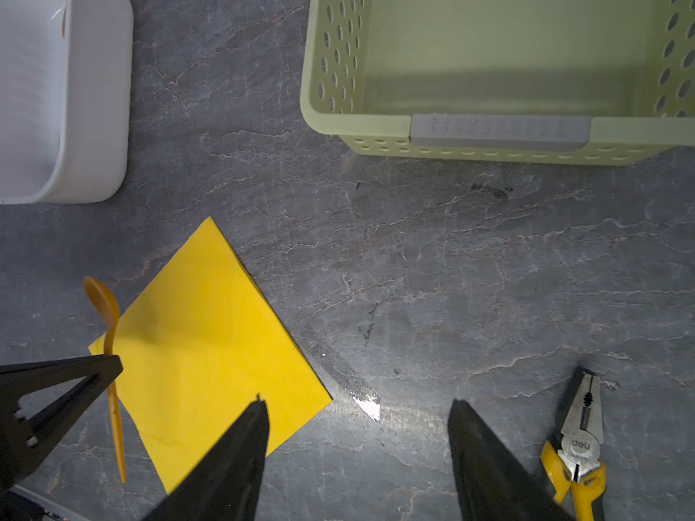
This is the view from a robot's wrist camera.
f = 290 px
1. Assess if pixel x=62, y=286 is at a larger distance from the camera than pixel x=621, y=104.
Yes
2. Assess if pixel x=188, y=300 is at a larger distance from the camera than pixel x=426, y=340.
Yes
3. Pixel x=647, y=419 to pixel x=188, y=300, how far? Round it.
37 centimeters or so.
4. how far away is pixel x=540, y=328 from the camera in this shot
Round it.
Maybe 20 centimeters.
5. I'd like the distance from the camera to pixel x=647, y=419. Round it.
That's 18 centimeters.
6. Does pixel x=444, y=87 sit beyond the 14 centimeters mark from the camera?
Yes
